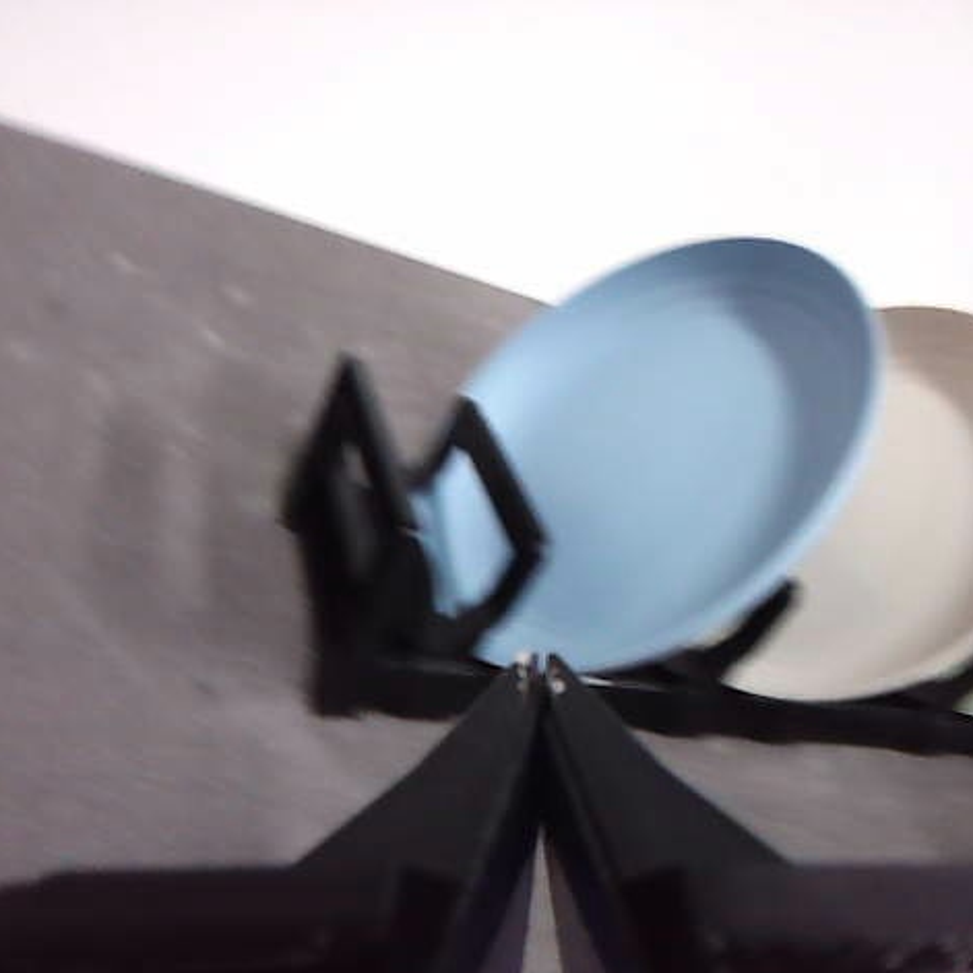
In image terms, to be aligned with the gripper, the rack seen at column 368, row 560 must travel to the right.
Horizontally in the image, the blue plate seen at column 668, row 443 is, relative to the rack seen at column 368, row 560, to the right.
